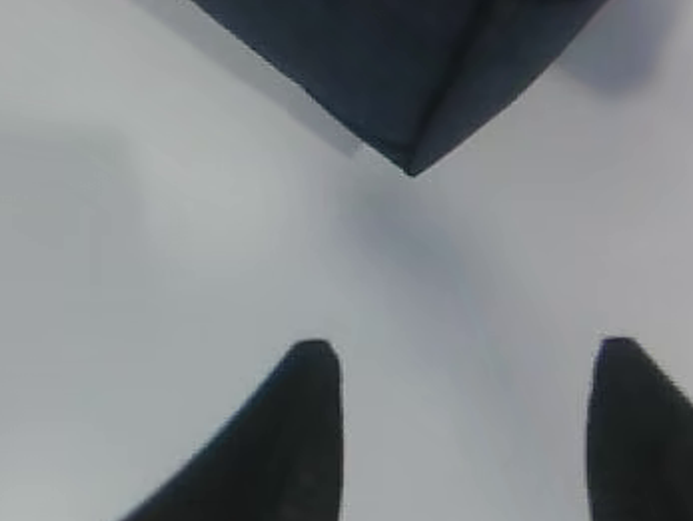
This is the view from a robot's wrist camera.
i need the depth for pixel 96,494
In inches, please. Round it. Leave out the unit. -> 10
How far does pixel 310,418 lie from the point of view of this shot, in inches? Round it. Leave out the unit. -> 4
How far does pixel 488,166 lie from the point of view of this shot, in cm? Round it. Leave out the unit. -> 27
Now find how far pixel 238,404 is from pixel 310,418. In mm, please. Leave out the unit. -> 168
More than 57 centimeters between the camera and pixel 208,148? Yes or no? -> No.
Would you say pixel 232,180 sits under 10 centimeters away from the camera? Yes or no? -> No.
